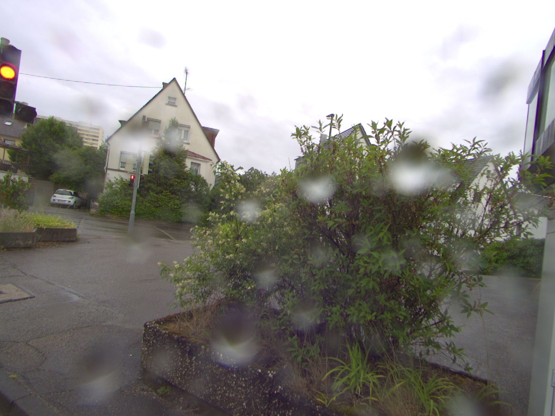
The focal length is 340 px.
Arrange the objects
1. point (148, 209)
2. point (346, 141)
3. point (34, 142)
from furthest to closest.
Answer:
point (34, 142) > point (148, 209) > point (346, 141)

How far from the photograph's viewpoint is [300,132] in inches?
102

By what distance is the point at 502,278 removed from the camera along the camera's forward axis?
7.19 feet

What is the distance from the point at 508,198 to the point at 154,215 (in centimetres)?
2440

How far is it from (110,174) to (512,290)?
2619cm

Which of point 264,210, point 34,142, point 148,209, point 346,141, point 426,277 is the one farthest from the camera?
point 34,142

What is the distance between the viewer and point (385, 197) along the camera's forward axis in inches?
79.4

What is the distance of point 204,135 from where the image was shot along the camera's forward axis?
28.3m

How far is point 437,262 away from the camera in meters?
2.04

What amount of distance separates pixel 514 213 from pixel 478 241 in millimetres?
533

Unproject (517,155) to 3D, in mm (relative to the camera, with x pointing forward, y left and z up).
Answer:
(2186, -1530, 326)

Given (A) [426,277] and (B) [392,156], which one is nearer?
(B) [392,156]

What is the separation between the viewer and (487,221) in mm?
2278

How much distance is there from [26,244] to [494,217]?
8.16 metres

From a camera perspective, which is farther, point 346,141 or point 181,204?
point 181,204

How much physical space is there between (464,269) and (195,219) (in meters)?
23.8

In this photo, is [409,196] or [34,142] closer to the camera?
[409,196]

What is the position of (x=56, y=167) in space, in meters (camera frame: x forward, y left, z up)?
(36.89, 23.65, 4.16)

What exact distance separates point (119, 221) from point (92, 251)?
15943 mm

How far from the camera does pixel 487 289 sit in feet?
6.50

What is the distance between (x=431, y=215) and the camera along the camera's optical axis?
76.5 inches

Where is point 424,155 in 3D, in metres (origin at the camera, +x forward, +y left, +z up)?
(2.24, -0.96, 0.33)

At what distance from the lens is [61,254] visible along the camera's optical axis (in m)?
7.11
